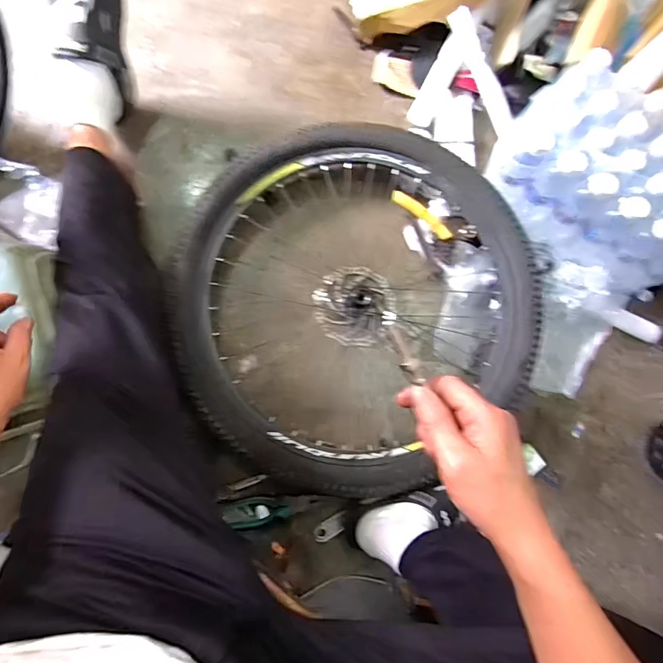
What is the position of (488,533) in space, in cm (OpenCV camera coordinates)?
(11.2, 14.4, 30.6)

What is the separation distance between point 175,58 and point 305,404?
28.48 inches

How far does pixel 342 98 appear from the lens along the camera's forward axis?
88.0 cm

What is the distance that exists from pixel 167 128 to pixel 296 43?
1.035ft

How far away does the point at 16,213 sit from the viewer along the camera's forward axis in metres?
0.768

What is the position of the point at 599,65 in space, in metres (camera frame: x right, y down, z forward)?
(0.420, -0.418, 0.675)

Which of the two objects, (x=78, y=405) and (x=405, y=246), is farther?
(x=405, y=246)

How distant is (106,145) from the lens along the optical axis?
2.391 feet

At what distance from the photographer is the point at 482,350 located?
0.823 m

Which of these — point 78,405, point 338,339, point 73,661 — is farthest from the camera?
point 338,339

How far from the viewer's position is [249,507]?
0.745 meters

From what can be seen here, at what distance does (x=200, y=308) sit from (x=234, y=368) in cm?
13.0

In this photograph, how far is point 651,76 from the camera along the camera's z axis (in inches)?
29.86

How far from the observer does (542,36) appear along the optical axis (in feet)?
2.903

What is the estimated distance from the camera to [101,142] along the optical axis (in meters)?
0.720

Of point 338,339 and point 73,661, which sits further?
point 338,339

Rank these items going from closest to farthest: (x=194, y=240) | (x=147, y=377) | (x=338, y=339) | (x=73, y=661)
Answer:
(x=73, y=661), (x=147, y=377), (x=194, y=240), (x=338, y=339)

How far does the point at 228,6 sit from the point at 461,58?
1.609 ft

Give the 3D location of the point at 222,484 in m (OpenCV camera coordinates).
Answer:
(-0.189, 0.266, 0.748)

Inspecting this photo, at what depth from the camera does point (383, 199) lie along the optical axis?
2.636ft

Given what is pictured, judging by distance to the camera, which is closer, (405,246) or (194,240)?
(194,240)

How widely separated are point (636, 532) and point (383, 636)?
0.696m

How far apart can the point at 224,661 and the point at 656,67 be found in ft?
3.498
